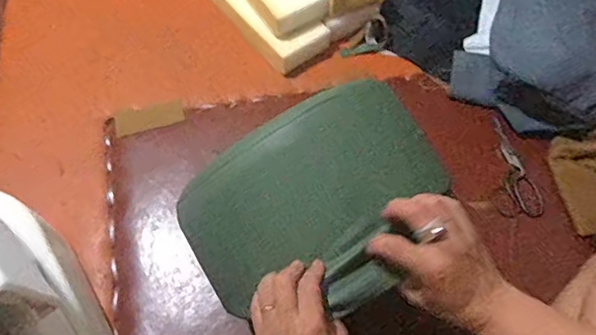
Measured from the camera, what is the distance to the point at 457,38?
1043mm

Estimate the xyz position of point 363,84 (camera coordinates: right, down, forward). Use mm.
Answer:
(89, -116, 691)

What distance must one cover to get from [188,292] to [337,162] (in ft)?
1.134

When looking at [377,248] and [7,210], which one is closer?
[377,248]

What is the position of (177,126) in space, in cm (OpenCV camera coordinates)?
(-24.3, -8.3, 97.7)

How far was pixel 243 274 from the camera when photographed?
2.210 ft

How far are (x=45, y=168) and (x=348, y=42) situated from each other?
65.4cm

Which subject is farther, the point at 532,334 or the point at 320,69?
the point at 320,69

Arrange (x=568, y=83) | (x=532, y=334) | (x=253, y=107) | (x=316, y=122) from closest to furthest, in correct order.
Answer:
(x=532, y=334), (x=316, y=122), (x=568, y=83), (x=253, y=107)

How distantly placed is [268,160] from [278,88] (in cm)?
35.3

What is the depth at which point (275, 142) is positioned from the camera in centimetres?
71.0

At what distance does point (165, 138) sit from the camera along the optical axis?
95.8 cm

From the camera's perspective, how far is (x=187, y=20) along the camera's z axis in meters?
1.082

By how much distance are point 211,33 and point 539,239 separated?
747 mm

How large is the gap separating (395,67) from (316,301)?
0.684 metres

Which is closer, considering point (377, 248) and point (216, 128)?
point (377, 248)

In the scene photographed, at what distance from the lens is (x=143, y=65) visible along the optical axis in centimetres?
102.8

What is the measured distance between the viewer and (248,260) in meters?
0.681

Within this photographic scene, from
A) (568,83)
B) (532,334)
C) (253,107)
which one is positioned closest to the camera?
(532,334)

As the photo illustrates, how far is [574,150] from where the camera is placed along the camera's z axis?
893 mm

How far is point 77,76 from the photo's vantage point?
1.029 m

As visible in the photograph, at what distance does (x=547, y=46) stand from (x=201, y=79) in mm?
658

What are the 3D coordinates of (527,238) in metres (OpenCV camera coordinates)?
(0.379, 0.116, 0.868)
